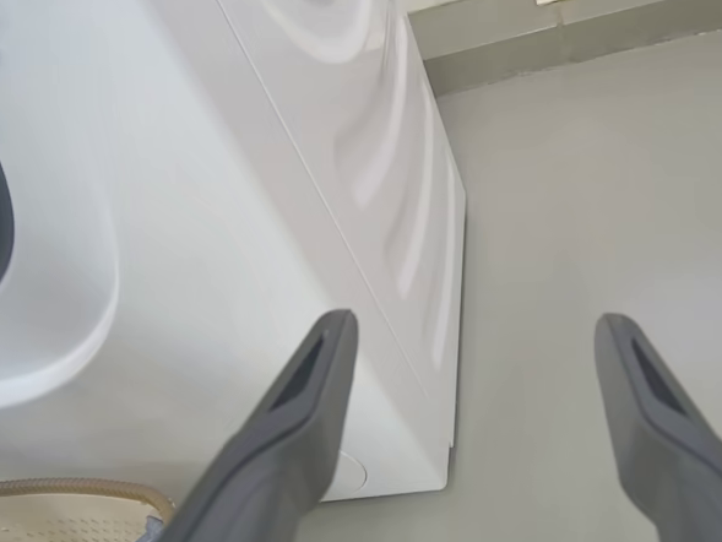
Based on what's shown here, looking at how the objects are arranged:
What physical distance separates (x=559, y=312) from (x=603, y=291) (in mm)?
50

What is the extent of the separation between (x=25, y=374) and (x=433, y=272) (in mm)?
324

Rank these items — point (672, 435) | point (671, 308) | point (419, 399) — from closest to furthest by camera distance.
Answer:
1. point (672, 435)
2. point (419, 399)
3. point (671, 308)

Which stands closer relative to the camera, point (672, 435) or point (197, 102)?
point (672, 435)

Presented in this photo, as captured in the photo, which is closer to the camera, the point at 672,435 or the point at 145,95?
the point at 672,435

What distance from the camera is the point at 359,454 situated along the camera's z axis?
1.525ft

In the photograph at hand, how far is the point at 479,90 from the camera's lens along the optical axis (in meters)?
1.00

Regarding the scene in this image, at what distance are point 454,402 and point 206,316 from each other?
27.0 centimetres

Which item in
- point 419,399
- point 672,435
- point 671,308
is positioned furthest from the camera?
point 671,308

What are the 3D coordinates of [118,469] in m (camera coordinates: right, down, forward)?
(-0.187, 0.155, 0.523)

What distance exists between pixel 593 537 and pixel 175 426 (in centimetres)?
31.2

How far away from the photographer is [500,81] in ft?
3.24

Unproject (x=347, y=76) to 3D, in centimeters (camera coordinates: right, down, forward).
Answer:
(-0.9, -13.7, 43.0)

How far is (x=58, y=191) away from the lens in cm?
34.2

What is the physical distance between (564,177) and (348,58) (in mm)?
411

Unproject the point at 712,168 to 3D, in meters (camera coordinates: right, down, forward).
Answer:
(0.409, -0.118, 0.650)

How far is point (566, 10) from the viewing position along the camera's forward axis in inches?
36.67

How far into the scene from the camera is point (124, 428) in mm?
476

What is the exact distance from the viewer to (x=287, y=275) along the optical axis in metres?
0.34

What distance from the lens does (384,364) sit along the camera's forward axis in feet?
1.35

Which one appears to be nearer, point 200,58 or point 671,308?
point 200,58

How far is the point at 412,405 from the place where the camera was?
1.483ft
